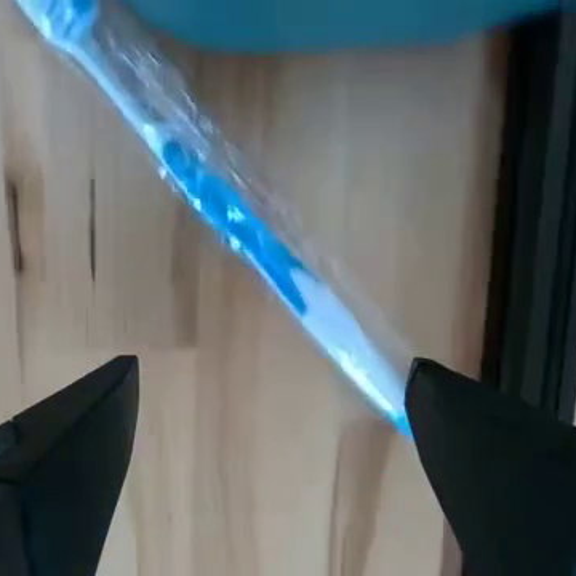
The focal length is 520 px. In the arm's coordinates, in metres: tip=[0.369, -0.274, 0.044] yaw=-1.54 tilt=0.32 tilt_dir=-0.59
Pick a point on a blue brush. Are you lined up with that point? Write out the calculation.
Blue brush: pixel (250, 240)
Where the gripper would land: (229, 335)
Offset right in the picture: about 0.006 m
Offset up in the picture: about 0.029 m
Picture right, in the arm's axes = (cos(yaw), sin(yaw)) = (cos(-1.54), sin(-1.54)) = (0.031, -1.000)
Picture up, in the arm's axes = (-sin(yaw), cos(yaw)) = (1.000, 0.031)
Move = offset right * picture right + offset up * picture up = 0.006 * (0.031, -1.000) + 0.029 * (1.000, 0.031) = (0.029, -0.005) m
Goal = tip + move = (0.369, -0.274) + (0.029, -0.005) = (0.398, -0.279) m
Length of the move = sqrt(0.029^2 + (-0.005)^2) = 0.029 m
Lined up (within 0.02 m)? 0.029 >= 0.02, so no
